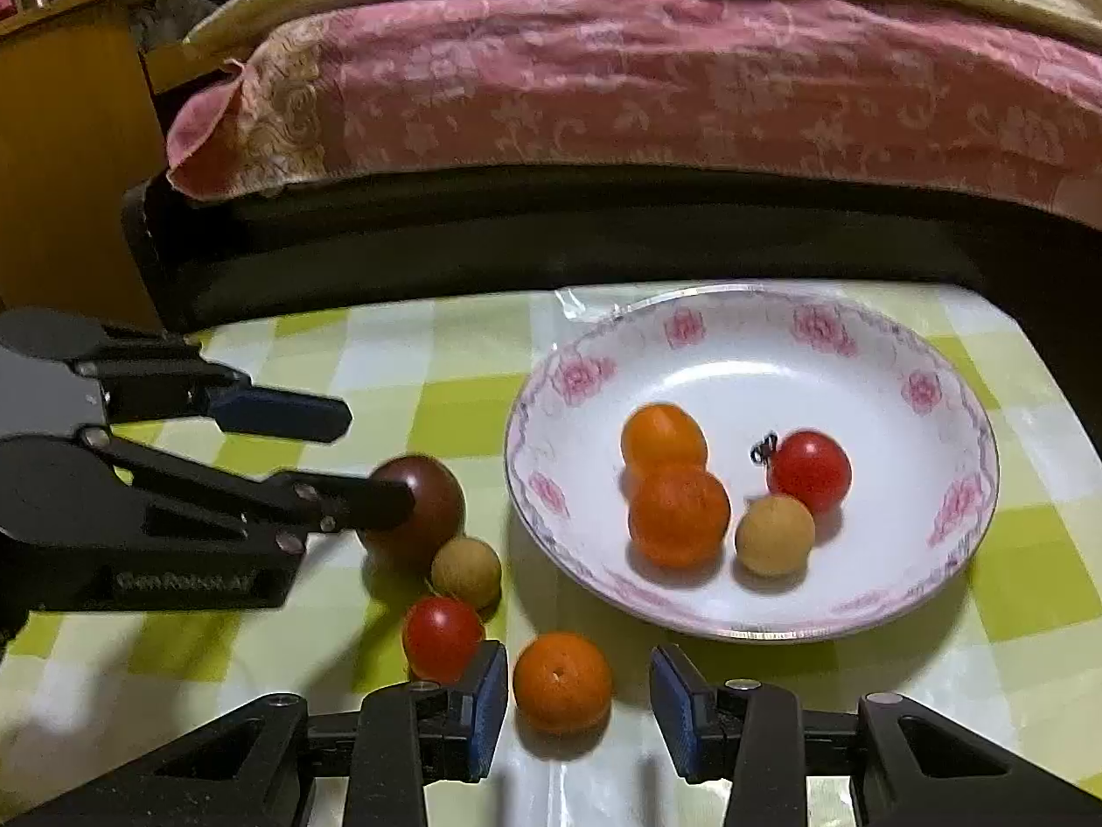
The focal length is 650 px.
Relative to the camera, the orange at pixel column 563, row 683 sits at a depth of 18 cm.
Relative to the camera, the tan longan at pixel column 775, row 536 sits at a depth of 20 cm.
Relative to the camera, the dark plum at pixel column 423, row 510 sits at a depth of 22 cm.
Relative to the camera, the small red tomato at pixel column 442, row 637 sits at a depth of 20 cm.
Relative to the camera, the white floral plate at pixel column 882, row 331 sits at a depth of 25 cm.
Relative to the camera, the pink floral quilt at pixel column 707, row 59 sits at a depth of 27 cm.
